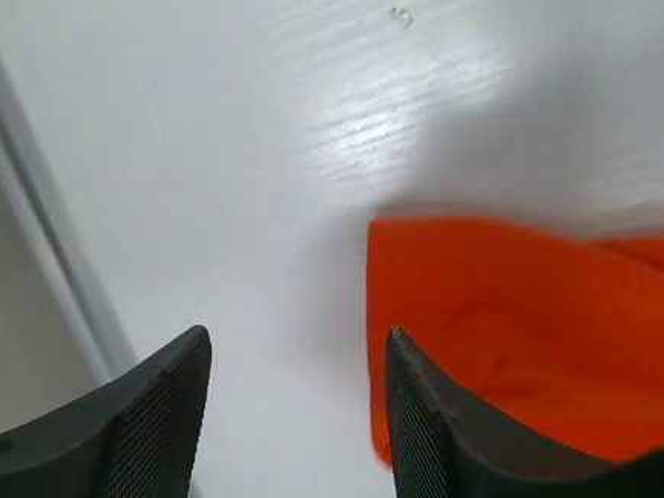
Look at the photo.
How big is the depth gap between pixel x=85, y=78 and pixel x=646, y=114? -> 5.2 centimetres.
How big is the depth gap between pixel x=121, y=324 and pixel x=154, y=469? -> 15.8 centimetres.
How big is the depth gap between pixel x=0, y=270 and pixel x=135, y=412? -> 18.6 centimetres.
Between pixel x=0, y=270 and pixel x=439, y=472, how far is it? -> 26.2 centimetres.
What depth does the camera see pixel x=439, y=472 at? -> 7.9 centimetres.
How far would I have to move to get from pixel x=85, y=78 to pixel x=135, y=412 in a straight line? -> 17.5 centimetres.
